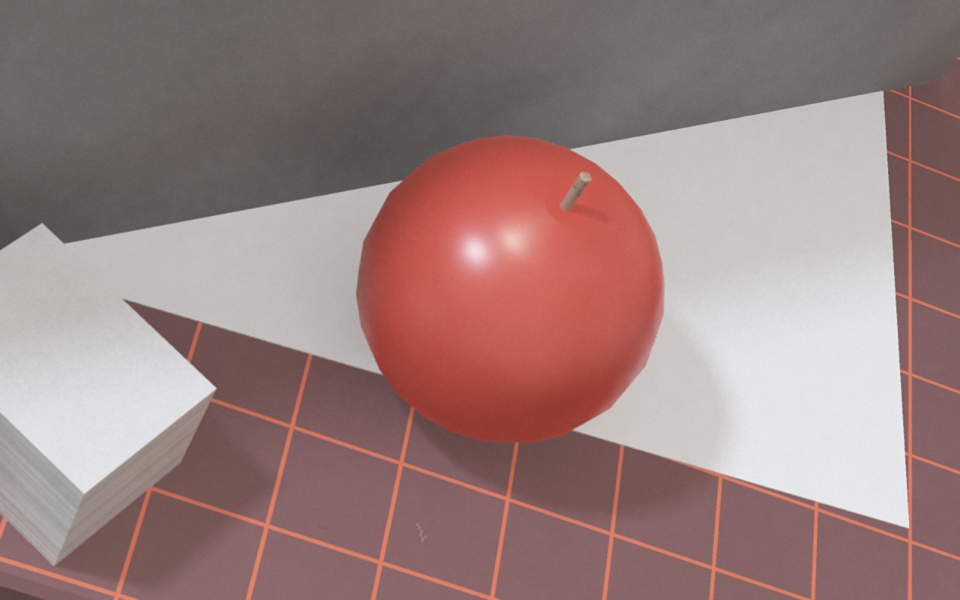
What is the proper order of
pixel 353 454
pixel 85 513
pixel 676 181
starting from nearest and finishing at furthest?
pixel 85 513 < pixel 353 454 < pixel 676 181

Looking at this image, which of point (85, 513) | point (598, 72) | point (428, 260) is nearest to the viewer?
point (85, 513)

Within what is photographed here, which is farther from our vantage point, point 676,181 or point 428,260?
point 676,181

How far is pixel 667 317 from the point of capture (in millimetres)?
461

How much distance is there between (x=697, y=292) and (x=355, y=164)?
0.310 feet

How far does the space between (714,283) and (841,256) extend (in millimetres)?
44

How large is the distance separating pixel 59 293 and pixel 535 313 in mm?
94

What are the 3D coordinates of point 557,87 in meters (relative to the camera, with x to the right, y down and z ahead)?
(0.019, -0.051, 0.449)

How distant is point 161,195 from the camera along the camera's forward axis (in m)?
0.41

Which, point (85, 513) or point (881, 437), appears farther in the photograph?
point (881, 437)

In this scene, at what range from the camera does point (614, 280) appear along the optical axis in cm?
38.1

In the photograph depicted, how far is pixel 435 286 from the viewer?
1.236 ft

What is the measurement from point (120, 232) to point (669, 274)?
0.14m

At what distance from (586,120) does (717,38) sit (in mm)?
38

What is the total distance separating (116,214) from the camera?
0.41 metres

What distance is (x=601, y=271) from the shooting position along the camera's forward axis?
1.245 feet

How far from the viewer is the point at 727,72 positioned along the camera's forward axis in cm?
48.4

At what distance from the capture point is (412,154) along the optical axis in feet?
1.46

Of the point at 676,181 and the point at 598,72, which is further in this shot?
the point at 676,181

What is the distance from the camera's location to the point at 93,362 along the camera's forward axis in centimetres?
35.9

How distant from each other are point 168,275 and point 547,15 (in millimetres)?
103

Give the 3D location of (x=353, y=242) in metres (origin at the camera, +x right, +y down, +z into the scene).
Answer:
(-0.030, -0.013, 0.438)

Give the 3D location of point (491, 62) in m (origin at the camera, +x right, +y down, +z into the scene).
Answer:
(0.003, -0.054, 0.425)
